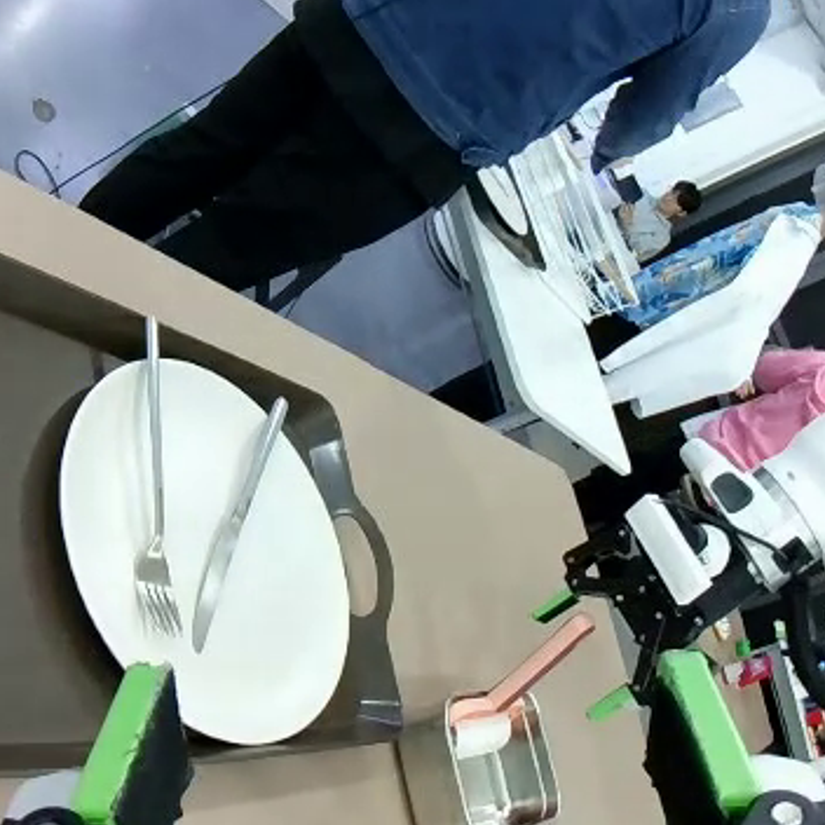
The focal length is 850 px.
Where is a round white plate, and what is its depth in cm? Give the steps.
Position in the image: (263, 676)
Edge pixels: (114, 373), (293, 732)
Apparent size = √((293 - 114)² + (732 - 373)²) = 401 px
True size ≈ 24.9 cm
Distance = focal length × true size / apparent size = 850 × 24.9 / 401 = 52.8 cm
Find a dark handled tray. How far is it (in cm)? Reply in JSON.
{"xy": [15, 676], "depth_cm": 38.3}
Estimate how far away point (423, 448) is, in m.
0.893
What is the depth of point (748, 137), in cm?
424.8
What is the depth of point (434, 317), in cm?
343.1
